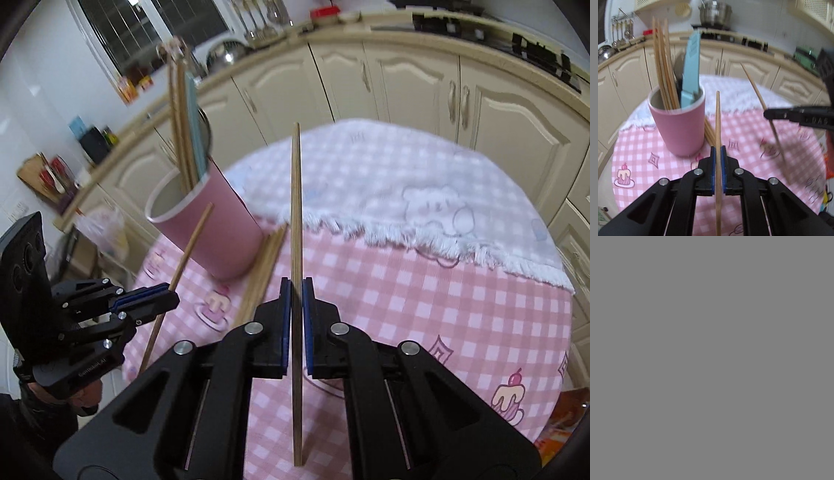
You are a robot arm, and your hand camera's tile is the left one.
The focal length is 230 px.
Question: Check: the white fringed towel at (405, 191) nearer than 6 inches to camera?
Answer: No

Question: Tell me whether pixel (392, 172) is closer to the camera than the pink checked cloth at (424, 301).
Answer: No

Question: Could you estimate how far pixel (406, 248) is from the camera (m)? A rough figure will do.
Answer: 0.19 metres

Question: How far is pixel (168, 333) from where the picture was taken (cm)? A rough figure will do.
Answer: 22 centimetres

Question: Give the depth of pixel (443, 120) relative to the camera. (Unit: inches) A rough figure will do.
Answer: 22 inches

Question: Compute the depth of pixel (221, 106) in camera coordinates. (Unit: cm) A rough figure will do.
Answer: 94 centimetres

